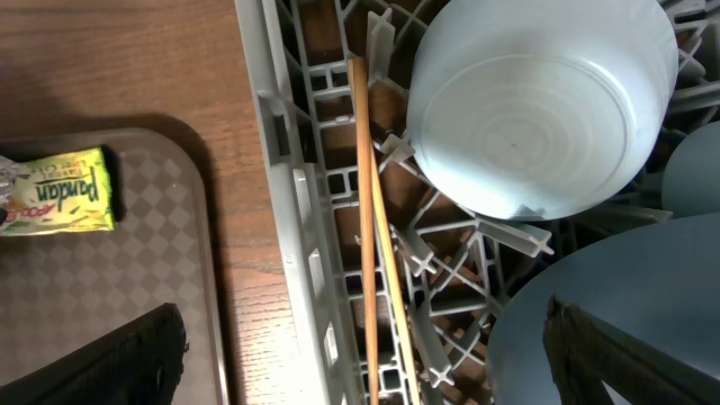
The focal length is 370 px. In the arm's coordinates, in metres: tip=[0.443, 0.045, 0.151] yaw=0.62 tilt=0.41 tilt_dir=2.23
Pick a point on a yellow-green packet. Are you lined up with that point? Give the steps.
Yellow-green packet: pixel (59, 203)
Spot straight below the gripper: (361, 253)
Offset right in the picture: about -0.207 m
Offset up in the picture: about 0.031 m
Picture right, in the arm's axes = (cos(yaw), sin(yaw)) = (cos(0.62), sin(0.62)) = (0.814, 0.581)
Picture up, in the arm's axes = (-sin(yaw), cos(yaw)) = (-0.581, 0.814)
Move = offset right * picture right + offset up * picture up = -0.207 * (0.814, 0.581) + 0.031 * (-0.581, 0.814) = (-0.187, -0.095) m
New position = tip + move = (0.443, 0.045) + (-0.187, -0.095) = (0.256, -0.050) m
Distance to move = sqrt((-0.187)^2 + (-0.095)^2) = 0.210 m
Lined up (within 0.02 m)? 0.210 >= 0.02, so no
